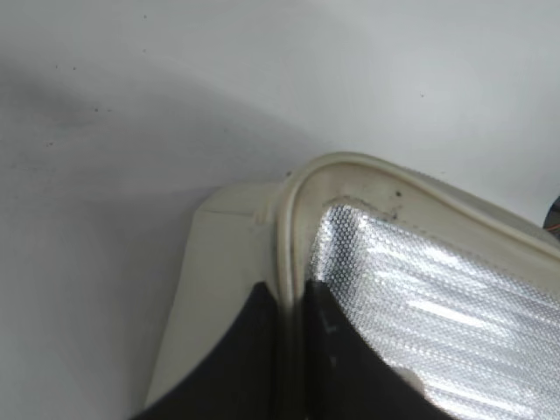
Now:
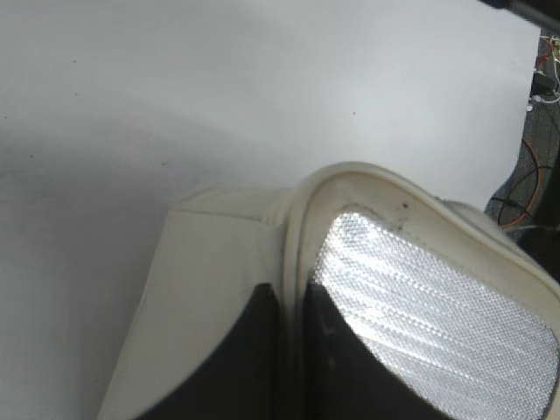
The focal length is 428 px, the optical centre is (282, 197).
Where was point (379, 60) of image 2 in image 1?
[461, 46]
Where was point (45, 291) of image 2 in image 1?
[105, 252]
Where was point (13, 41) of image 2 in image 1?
out of view
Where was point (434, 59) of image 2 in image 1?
[520, 50]
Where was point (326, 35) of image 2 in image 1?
[409, 14]
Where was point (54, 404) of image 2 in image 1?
[105, 364]
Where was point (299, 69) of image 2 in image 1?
[376, 49]
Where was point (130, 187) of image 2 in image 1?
[195, 157]
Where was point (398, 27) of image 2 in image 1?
[485, 12]
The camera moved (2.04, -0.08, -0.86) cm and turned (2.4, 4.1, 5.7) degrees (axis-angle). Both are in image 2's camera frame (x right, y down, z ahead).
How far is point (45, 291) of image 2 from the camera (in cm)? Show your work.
Same point in image 1: (105, 252)
Lens distortion: small
Corrected for the turn = (105, 252) rotated by (-2.4, -4.1, -5.7) degrees = (74, 292)
Parallax in x = 74 − 45 = 29 px
Pixels from centre = 74 − 282 = -208 px
Depth = (focal length × move right − pixels from centre × move ahead) ÷ parallax = (428 × 2.04 − (-208) × (-0.86)) ÷ 29 = (873.12 − 178.88) ÷ 29 = 694.24 ÷ 29 = 23.9 cm
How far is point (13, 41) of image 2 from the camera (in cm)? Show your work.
Same point in image 1: out of view, so can't triangulate
Depth ≈ 24.1 cm
